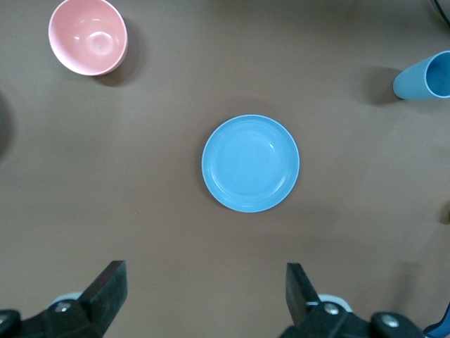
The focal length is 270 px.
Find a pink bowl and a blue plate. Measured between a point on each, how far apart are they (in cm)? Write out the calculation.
Pink bowl: pixel (88, 38), depth ~ 51.9 cm
Blue plate: pixel (250, 160), depth ~ 56.7 cm
Offset in the image plane ~ 39.3 cm
Depth offset = 56.7 - 51.9 = 4.8 cm
Distance = sqrt(offset in the image plane**2 + depth offset**2) = sqrt(39.3**2 + 4.8**2) = 39.6 cm
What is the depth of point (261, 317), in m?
0.61
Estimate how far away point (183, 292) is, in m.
0.60
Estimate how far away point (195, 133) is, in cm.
56.0
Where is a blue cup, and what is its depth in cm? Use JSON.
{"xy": [420, 82], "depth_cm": 48.0}
